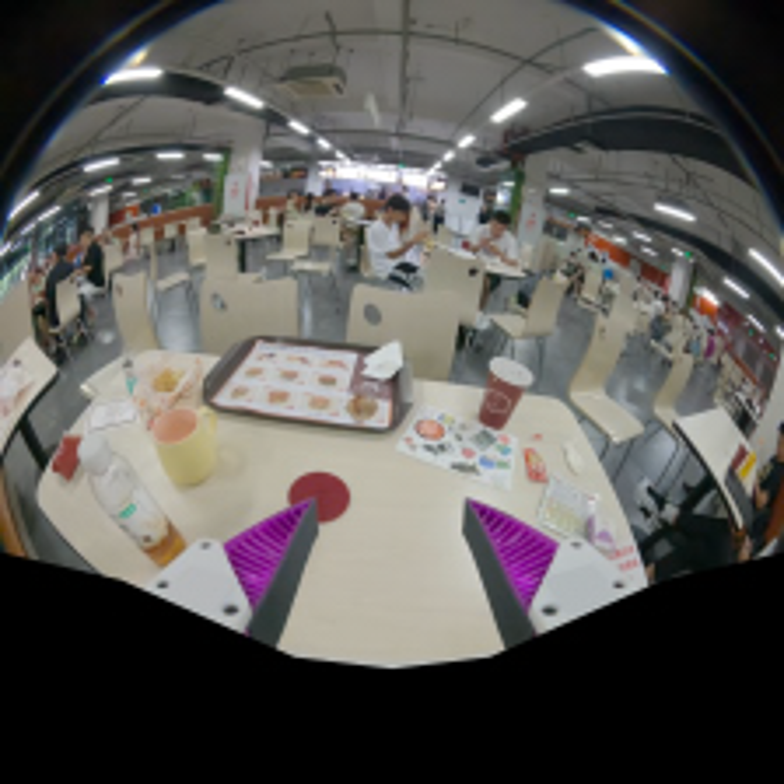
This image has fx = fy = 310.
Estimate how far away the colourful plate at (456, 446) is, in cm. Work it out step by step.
Real size ≈ 21.0 cm
Opposite edges: (406, 426), (512, 463)
Size in pixels = √((512 − 406)² + (463 − 426)²) = 112 px
Depth = focal length × real size ÷ size in pixels = 310 × 21.0 ÷ 112 = 58.1 cm
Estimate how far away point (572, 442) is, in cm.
58.6
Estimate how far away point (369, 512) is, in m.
0.408
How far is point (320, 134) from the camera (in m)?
5.196
